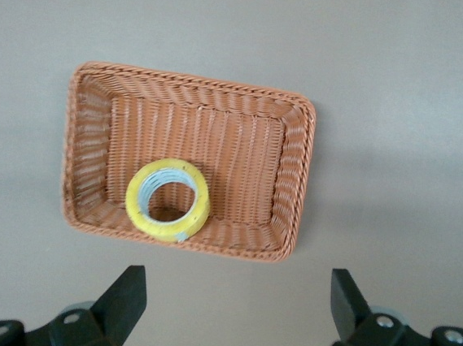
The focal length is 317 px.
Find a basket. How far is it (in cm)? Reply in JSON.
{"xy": [248, 139], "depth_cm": 49.7}
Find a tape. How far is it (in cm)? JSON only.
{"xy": [168, 199], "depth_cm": 51.4}
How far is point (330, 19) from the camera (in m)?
0.477
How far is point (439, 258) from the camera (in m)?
0.525
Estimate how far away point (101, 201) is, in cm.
50.3
